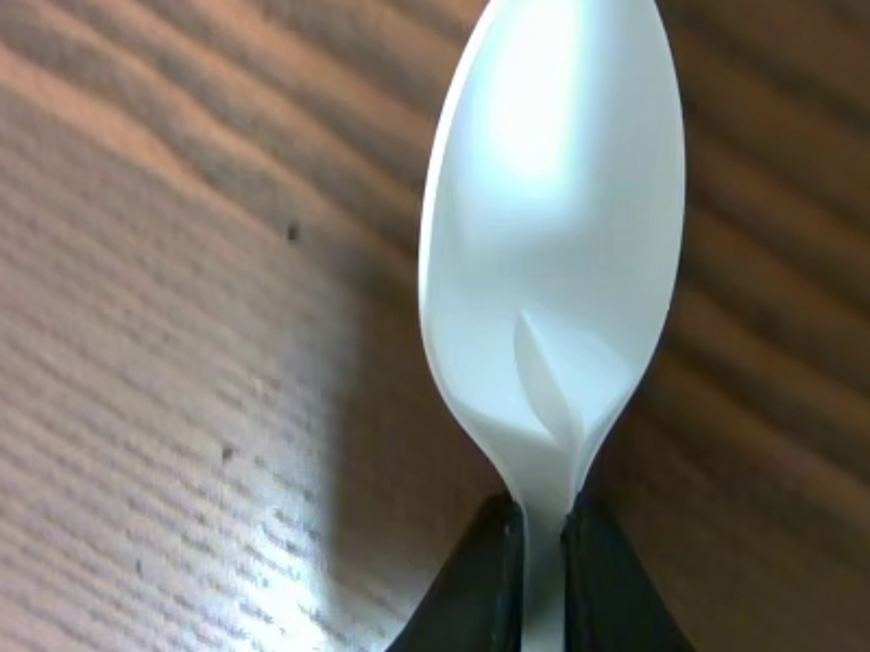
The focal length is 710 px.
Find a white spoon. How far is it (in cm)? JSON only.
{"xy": [552, 227], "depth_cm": 9.1}
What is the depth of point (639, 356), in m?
0.09
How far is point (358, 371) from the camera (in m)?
0.10
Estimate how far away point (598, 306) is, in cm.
9.1
